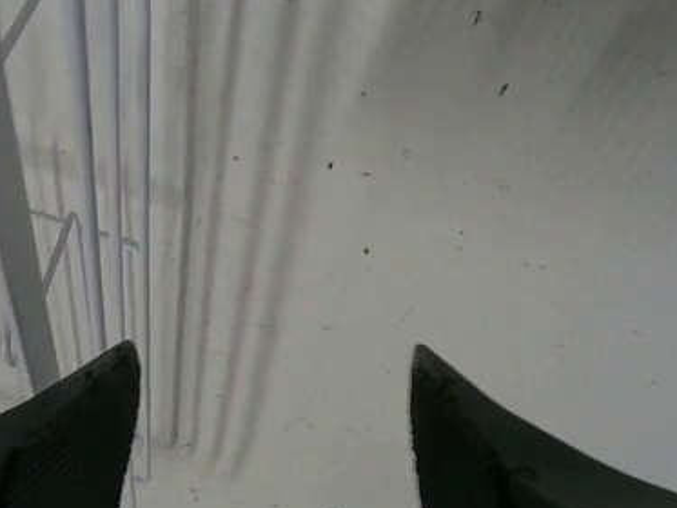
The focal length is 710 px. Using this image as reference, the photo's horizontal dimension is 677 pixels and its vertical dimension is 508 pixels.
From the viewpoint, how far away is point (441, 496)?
0.364 feet

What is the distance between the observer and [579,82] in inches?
7.60

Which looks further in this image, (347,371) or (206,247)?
(347,371)

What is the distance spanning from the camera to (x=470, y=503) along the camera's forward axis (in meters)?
0.094

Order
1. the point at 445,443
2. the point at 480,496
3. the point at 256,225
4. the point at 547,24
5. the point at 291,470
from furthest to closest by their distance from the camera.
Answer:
the point at 291,470
the point at 256,225
the point at 547,24
the point at 445,443
the point at 480,496

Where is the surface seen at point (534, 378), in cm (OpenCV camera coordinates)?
(7.7, 4.9, 28.2)

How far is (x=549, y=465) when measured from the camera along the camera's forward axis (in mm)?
85

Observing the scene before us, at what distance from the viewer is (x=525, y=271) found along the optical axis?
244 mm

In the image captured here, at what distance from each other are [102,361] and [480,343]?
0.178 metres

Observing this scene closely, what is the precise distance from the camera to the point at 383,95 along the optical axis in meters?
0.209

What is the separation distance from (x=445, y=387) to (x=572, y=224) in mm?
125

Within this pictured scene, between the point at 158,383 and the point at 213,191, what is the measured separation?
0.139 m

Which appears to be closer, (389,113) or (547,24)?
(547,24)

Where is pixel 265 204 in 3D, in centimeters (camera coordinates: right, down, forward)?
(-2.5, -1.7, 24.8)

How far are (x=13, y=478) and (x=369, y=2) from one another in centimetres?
15.0

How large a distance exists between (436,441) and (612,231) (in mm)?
135

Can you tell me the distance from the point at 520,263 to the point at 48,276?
194 millimetres

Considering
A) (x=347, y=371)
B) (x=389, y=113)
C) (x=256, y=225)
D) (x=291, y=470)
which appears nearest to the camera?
(x=389, y=113)

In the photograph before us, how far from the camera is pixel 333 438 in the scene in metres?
0.348

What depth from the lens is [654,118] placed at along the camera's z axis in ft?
0.643

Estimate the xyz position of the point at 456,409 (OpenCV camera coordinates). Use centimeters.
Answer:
(1.8, 2.3, 10.7)

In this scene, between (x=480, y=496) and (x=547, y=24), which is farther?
(x=547, y=24)

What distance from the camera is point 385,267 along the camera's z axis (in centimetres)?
25.7
